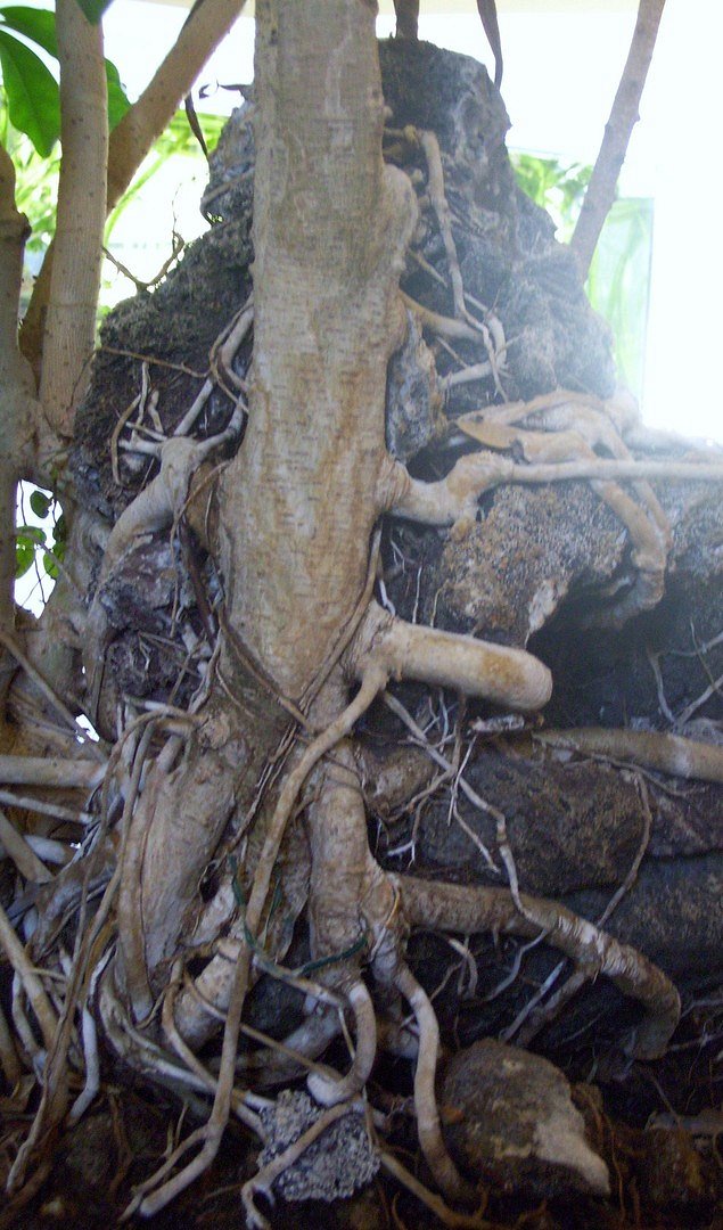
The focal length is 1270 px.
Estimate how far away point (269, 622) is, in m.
0.577
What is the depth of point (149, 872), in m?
0.578
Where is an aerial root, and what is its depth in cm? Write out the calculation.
Location: (241, 969)
Edges: (148, 1215), (374, 664)
Span in the image = sqrt((374 - 148)**2 + (1215 - 664)**2) = 596 px
Real span ~ 25.8 cm
Depth = focal length * real span / span in the image = 1270 * 25.8 / 596 = 55.0 cm
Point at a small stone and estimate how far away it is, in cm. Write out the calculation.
Location: (517, 1123)
Edges: (451, 1060), (605, 1195)
Span in the image = sqrt((605 - 451)**2 + (1195 - 1060)**2) = 205 px
Real span ~ 8.6 cm
Depth = focal length * real span / span in the image = 1270 * 8.6 / 205 = 53.3 cm
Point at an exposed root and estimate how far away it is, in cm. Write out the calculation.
Location: (560, 937)
Edges: (396, 876), (679, 1006)
Span in the image = sqrt((679 - 396)**2 + (1006 - 876)**2) = 311 px
Real span ~ 14.8 cm
Depth = focal length * real span / span in the image = 1270 * 14.8 / 311 = 60.4 cm
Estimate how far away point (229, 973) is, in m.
0.558
